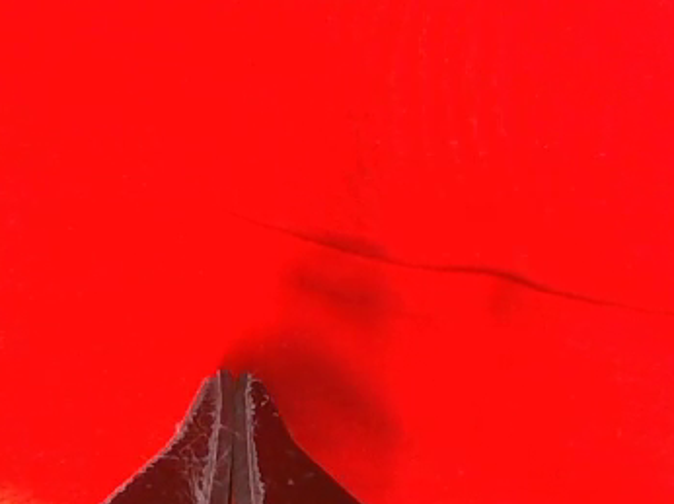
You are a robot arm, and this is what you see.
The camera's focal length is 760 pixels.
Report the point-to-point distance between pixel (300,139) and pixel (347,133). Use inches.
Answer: 0.3 in
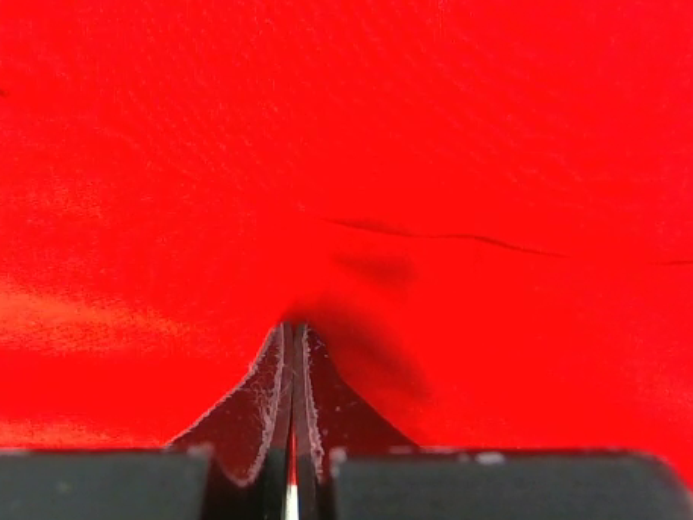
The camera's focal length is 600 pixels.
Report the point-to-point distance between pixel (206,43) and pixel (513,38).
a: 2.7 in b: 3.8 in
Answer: a
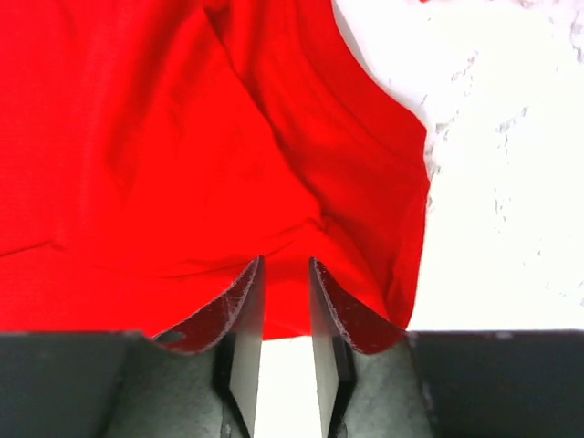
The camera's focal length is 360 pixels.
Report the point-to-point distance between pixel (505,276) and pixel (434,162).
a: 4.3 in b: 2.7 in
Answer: b
